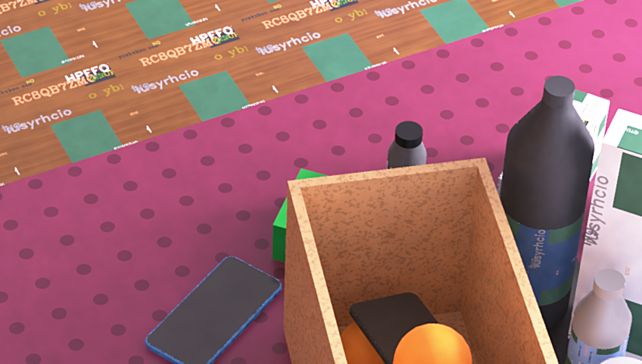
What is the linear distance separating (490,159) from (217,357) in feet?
1.403

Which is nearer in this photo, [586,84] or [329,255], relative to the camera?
[329,255]

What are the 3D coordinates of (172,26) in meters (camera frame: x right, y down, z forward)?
(-0.248, -0.260, 3.578)

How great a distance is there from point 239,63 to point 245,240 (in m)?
1.203

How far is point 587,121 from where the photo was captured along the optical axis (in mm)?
2343

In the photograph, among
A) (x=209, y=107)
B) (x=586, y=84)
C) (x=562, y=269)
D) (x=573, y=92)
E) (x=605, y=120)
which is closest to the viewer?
(x=573, y=92)

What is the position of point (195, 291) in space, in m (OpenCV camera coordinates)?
(-0.133, 0.116, 2.279)

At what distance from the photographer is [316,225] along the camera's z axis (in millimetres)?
2138

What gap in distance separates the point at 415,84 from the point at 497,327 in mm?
489

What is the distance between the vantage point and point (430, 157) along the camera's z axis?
8.024 ft

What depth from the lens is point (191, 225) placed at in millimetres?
2358

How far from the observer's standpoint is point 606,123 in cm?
249.4

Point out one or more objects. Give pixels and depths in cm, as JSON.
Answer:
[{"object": "phone", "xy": [213, 313], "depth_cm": 225.8}]

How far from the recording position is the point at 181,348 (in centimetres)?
222.3

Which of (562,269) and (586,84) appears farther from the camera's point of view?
(586,84)

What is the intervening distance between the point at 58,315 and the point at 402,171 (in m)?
0.414

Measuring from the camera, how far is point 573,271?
7.336 ft

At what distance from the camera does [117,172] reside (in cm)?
241.3
